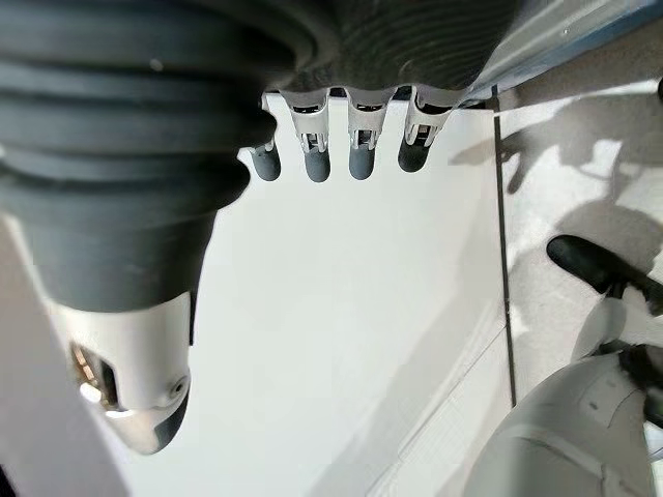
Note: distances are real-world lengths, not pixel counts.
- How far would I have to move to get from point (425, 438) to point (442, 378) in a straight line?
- About 11.4 cm
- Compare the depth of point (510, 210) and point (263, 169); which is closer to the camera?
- Point (263, 169)
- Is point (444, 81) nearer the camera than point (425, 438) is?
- Yes
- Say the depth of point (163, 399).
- About 8.2 cm
